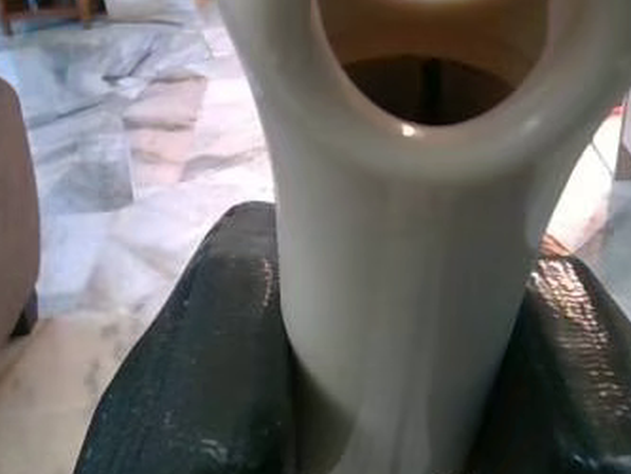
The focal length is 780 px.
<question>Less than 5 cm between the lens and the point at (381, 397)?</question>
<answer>No</answer>
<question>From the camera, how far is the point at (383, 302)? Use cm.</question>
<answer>That's 6.1 cm.</answer>
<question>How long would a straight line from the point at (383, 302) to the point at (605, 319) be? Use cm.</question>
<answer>Roughly 2.3 cm in a straight line.</answer>
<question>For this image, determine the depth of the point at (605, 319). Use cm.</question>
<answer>7.0 cm.</answer>
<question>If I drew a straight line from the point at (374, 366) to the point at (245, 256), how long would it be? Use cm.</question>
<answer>Around 1.8 cm, point to point.</answer>
